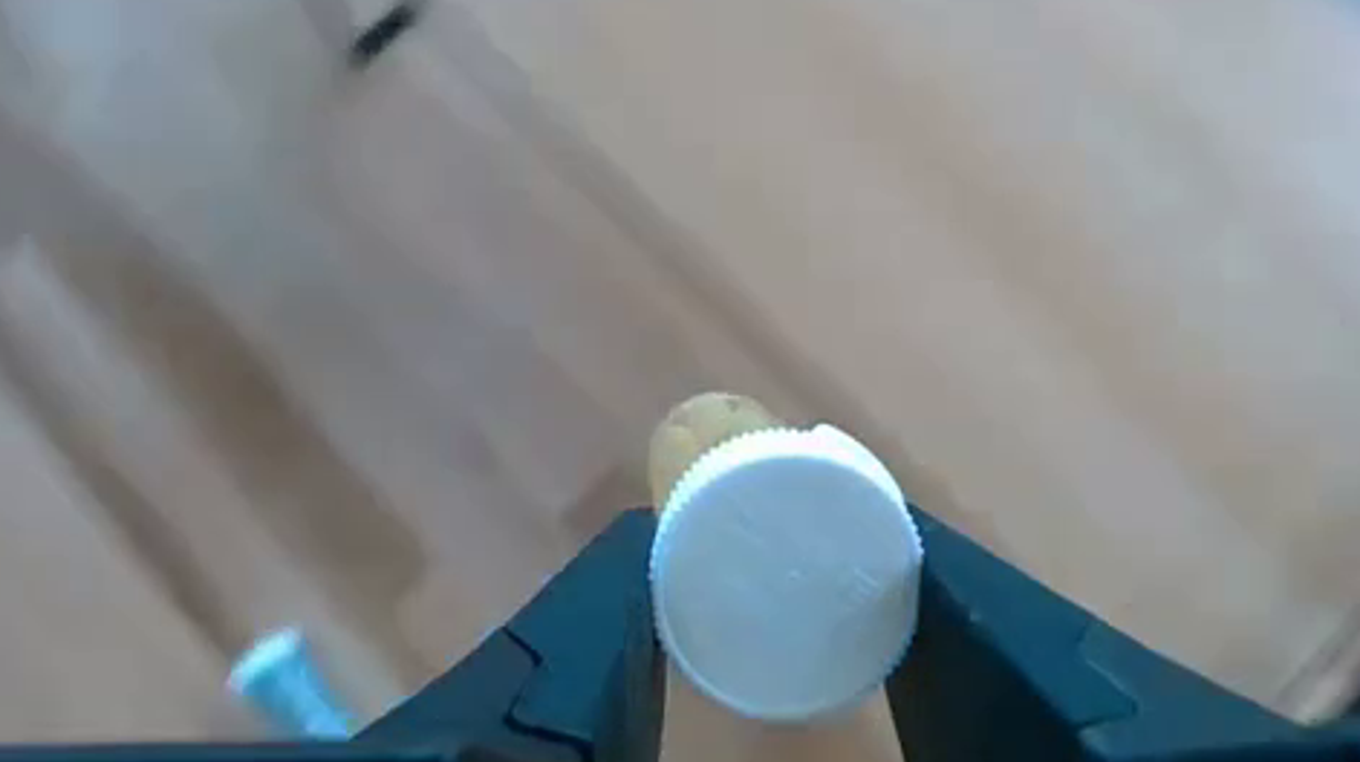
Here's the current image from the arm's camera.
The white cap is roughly twenty-five millimetres across.
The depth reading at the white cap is eighty-five millimetres.
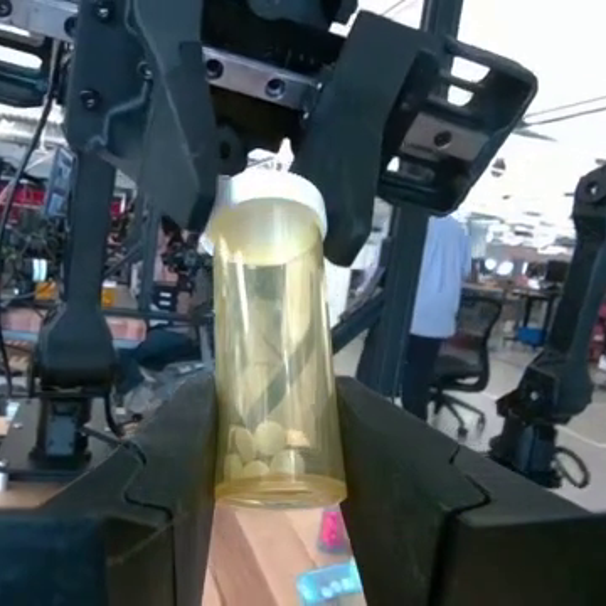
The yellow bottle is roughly twenty-two millimetres across.
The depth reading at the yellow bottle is ninety-six millimetres.
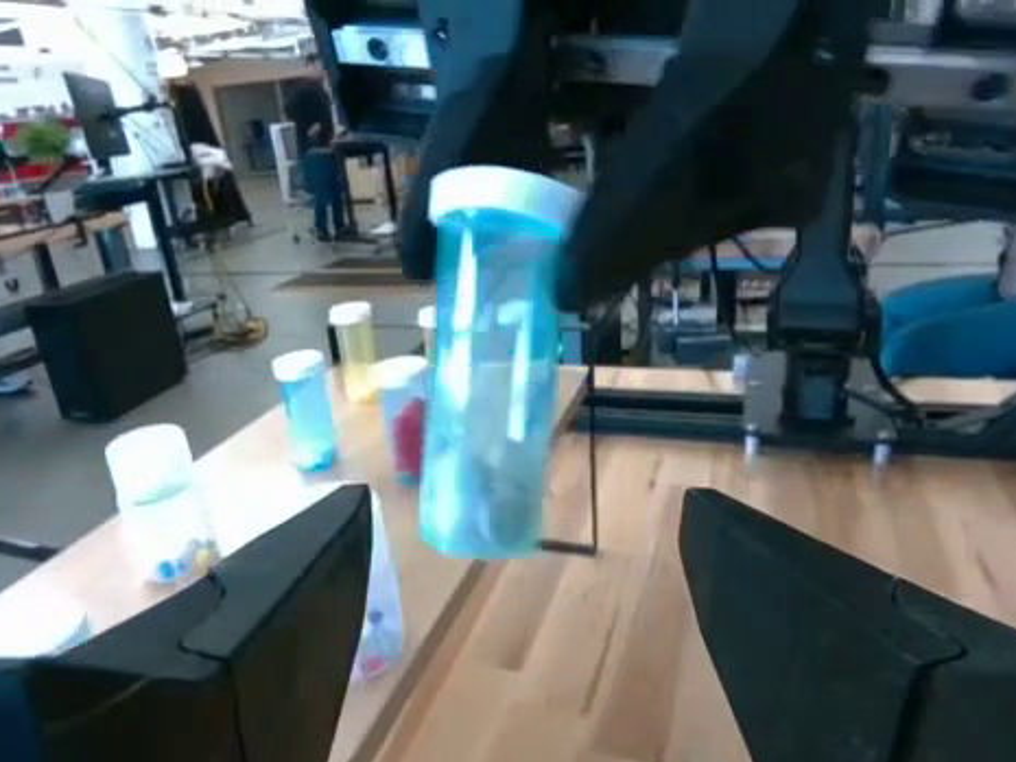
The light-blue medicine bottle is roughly twenty-two millimetres across.
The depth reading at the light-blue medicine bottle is one hundred twenty-three millimetres.
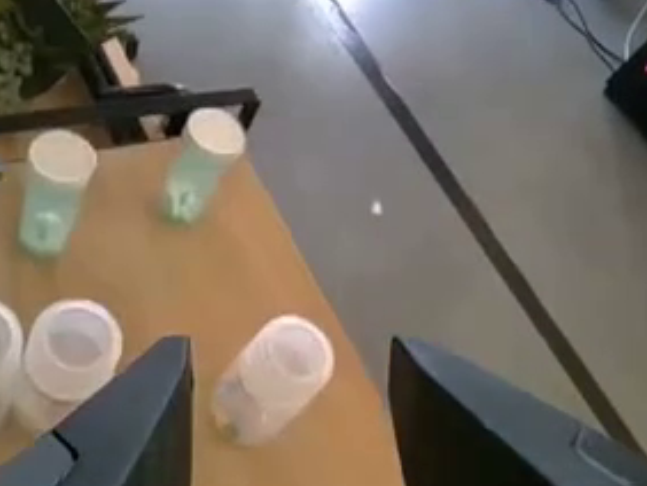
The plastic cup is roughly twenty-five millimetres across.
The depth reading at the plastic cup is two hundred ninety-five millimetres.
